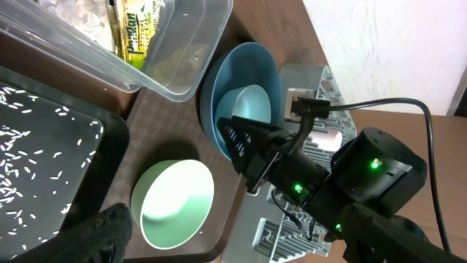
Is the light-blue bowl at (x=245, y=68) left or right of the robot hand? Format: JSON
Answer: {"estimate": "right"}
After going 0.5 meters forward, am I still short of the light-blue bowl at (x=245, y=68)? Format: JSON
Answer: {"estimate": false}
